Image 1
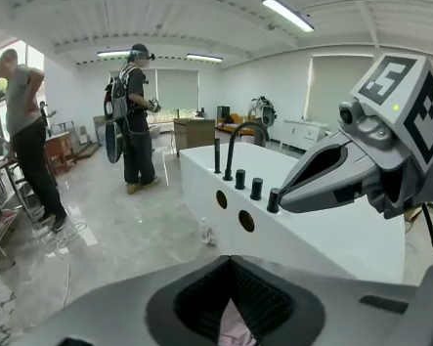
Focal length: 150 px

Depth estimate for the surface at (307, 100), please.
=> 326.9 cm
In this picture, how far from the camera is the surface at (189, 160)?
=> 108.0 cm
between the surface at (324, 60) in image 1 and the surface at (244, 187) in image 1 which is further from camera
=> the surface at (324, 60) in image 1
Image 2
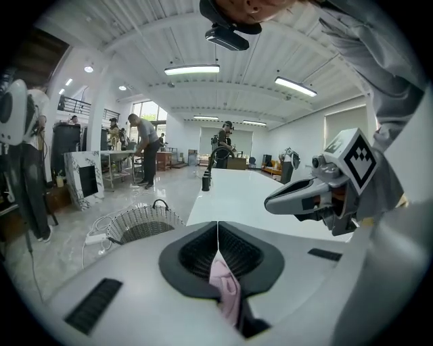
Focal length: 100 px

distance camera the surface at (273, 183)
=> 92.4 cm
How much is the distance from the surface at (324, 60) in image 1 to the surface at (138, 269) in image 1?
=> 498.6 cm
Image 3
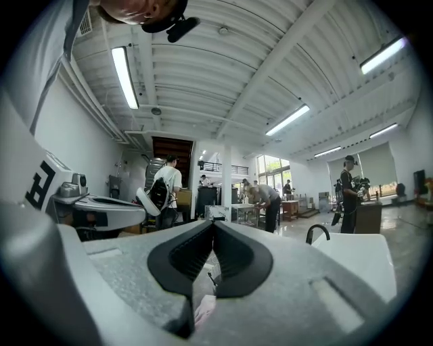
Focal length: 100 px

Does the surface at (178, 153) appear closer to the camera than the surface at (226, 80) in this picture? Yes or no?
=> no
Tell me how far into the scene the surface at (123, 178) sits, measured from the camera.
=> 324.4 cm
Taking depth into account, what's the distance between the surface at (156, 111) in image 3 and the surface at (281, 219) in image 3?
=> 520.4 cm
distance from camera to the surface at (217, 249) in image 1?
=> 99.3 cm
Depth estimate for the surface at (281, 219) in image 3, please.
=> 343.6 cm
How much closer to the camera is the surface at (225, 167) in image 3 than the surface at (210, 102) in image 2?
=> 58.5 cm
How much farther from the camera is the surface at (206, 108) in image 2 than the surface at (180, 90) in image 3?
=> 255.5 cm
